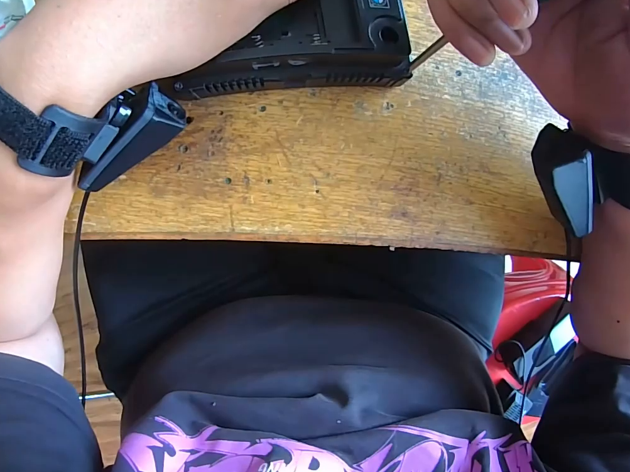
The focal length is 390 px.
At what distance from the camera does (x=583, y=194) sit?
17.8 cm

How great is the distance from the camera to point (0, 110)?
11.4 cm

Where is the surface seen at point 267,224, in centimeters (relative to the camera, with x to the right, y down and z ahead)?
(-3.0, -0.8, 25.0)

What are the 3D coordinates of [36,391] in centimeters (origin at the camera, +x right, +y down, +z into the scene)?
(-19.2, 10.6, 20.2)

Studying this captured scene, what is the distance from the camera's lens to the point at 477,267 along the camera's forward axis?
17.51 inches

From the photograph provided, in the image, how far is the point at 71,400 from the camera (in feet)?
0.763

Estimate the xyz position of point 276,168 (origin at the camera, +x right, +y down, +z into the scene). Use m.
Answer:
(-0.023, -0.044, 0.245)

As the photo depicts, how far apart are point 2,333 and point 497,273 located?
0.533 meters

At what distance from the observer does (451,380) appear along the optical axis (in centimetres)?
33.2

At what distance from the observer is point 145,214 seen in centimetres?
24.1

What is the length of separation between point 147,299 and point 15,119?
1.031 feet

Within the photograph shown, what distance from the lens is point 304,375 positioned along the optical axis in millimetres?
293

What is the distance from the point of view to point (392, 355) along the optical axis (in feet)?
1.045

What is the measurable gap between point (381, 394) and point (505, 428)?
127 millimetres

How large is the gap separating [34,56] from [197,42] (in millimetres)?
70

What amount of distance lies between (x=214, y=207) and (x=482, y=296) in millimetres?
353

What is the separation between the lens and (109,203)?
0.238m

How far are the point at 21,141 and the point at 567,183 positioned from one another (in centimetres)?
25.9
